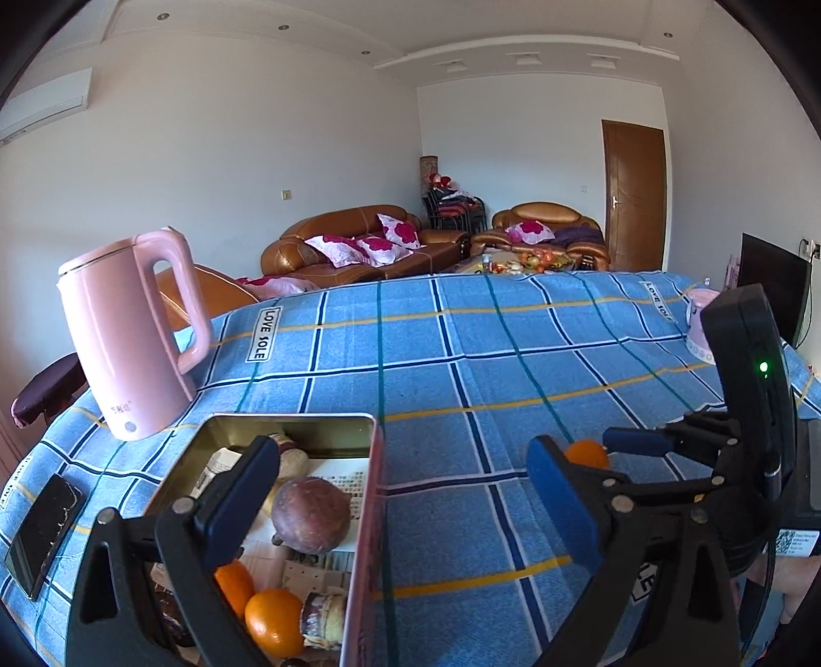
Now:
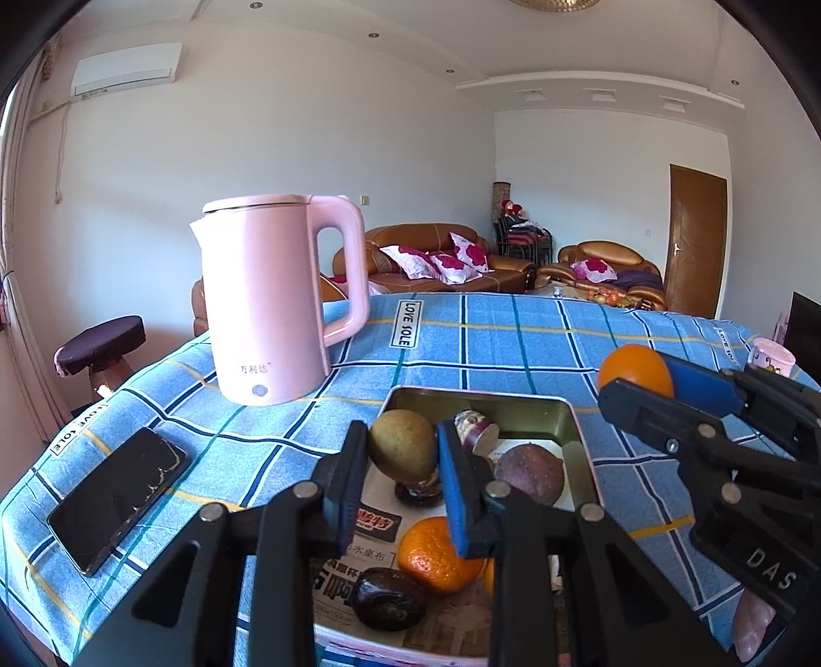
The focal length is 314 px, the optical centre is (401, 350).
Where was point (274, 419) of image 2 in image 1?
[141, 452]
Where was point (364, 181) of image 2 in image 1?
[285, 177]
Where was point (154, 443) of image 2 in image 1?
[61, 486]
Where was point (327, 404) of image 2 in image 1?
[181, 433]
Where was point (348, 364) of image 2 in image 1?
[210, 385]
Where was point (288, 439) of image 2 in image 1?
[144, 472]
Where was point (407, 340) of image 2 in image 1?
[262, 352]
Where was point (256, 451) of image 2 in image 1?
[123, 485]
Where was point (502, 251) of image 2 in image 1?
[434, 225]
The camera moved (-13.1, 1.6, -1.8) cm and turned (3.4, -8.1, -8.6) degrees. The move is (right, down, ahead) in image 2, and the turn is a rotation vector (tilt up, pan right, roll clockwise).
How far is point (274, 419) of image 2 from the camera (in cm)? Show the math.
Same point in image 1: (141, 452)
Lens distortion: too large to triangulate
Depth by eye: about 28.5 cm
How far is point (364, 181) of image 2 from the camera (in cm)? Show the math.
Same point in image 1: (285, 177)
Lens distortion: too large to triangulate
Depth by eye: about 254.4 cm
